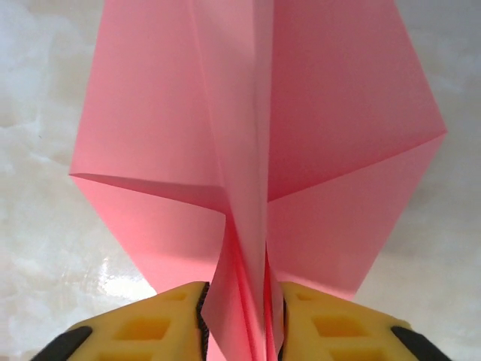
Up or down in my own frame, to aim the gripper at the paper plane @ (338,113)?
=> up
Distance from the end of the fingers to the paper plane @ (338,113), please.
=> roughly 69 millimeters
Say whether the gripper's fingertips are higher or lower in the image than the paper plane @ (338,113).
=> lower
